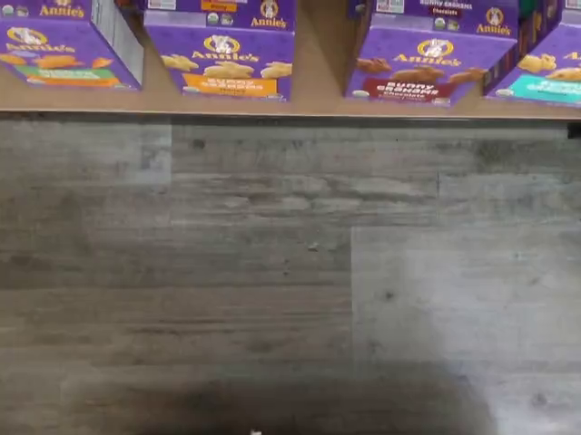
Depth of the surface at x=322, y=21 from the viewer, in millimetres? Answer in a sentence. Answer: The surface at x=322, y=21 has a depth from the camera of 703 millimetres.
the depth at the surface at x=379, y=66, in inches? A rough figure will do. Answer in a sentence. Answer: The distance from the camera to the surface at x=379, y=66 is 23 inches.
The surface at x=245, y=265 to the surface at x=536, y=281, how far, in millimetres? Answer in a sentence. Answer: The actual distance between the surface at x=245, y=265 and the surface at x=536, y=281 is close to 399 millimetres.
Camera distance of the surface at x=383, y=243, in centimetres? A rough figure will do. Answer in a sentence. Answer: From the viewpoint of this photo, the surface at x=383, y=243 is 75 centimetres away.
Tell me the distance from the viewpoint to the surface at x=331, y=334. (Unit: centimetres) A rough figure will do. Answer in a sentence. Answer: Measured from the camera, the surface at x=331, y=334 is 74 centimetres away.
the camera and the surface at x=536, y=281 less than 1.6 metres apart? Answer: Yes.
